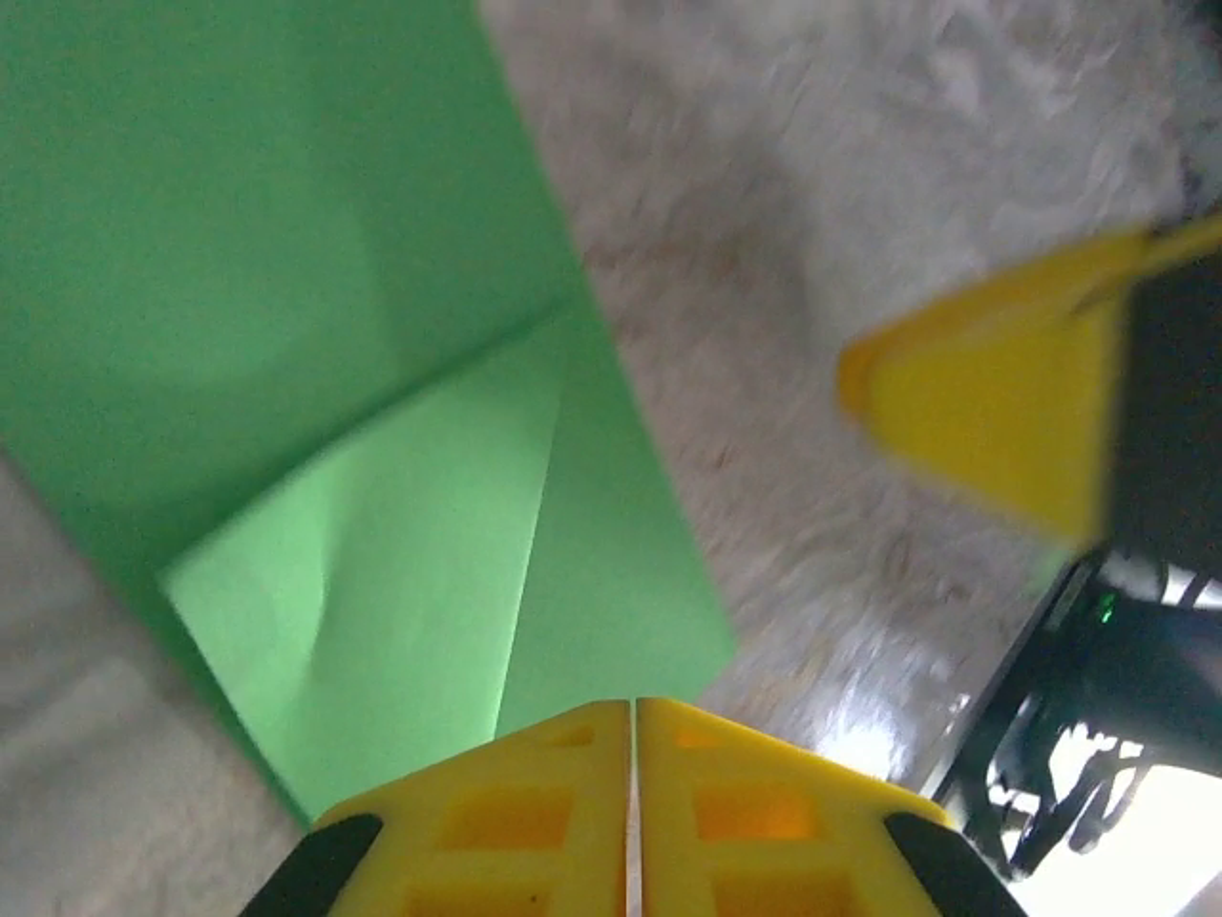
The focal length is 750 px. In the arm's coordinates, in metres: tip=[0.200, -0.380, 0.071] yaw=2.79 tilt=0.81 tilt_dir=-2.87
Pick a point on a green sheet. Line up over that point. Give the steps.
Green sheet: pixel (316, 396)
Spot straight below the gripper: (429, 650)
Gap right in the image ≈ -0.020 m
Gap up in the image ≈ 0.045 m
Image right, in the arm's axes = (cos(yaw), sin(yaw)) = (cos(2.79), sin(2.79)) = (-0.939, 0.344)
Image up, in the arm's axes = (-sin(yaw), cos(yaw)) = (-0.344, -0.939)
Move = gap right × image right + gap up × image up = -0.020 × (-0.939, 0.344) + 0.045 × (-0.344, -0.939) = (0.003, -0.049) m
Target = tip + move = (0.200, -0.380) + (0.003, -0.049) = (0.203, -0.429) m
Length of the move = √(0.003² + (-0.049)²) = 0.049 m
Lined up already (within 0.02 m)? 0.049 ≥ 0.02, so no
